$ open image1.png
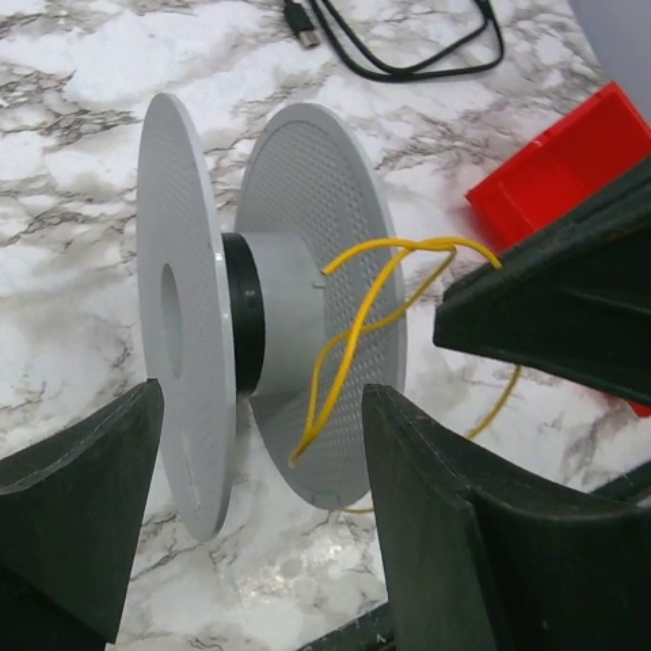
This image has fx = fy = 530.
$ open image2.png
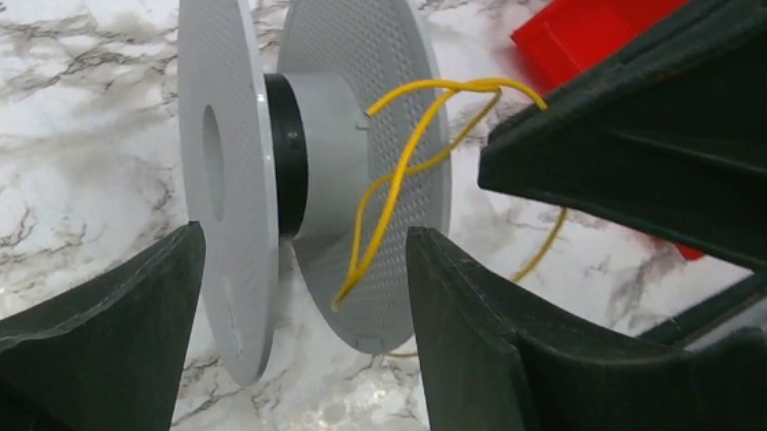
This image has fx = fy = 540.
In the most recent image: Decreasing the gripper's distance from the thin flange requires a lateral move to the left.
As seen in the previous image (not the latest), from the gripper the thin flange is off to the left.
